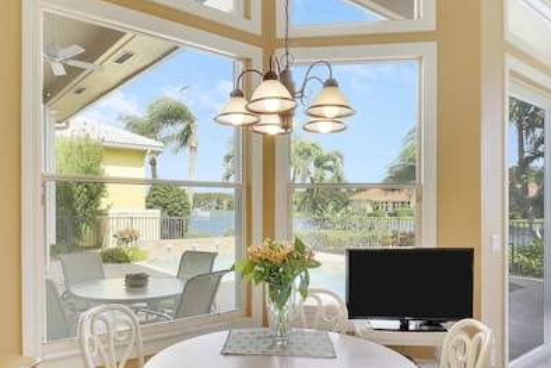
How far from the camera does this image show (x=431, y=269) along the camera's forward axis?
8.90 feet

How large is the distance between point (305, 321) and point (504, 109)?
2094 mm

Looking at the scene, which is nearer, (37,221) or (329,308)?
(37,221)

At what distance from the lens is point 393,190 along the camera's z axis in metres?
3.04

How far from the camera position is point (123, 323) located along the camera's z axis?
248cm

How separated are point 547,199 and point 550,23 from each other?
67.5 inches

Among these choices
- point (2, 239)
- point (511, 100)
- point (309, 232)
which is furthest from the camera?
point (511, 100)

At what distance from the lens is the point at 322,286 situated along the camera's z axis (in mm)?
3078

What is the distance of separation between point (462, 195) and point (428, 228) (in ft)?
1.04

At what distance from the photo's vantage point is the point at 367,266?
2700 mm

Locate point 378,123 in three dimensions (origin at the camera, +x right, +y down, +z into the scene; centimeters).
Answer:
(71, -41, 310)

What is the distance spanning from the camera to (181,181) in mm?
2718

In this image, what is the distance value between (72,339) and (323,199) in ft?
5.96

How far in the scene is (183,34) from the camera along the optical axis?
2649 mm

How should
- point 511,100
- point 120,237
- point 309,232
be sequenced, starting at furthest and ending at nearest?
point 511,100 > point 309,232 > point 120,237

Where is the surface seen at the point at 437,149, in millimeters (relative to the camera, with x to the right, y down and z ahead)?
(1079, -228, 3002)

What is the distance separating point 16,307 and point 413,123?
2.69m

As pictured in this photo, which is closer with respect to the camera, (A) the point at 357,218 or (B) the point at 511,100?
(A) the point at 357,218

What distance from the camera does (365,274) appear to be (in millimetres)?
2698

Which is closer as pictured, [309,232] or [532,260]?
[309,232]

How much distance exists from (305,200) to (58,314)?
67.8 inches

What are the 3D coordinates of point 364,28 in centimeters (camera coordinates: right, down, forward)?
(59, -104, 301)

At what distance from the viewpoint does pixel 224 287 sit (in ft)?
9.55
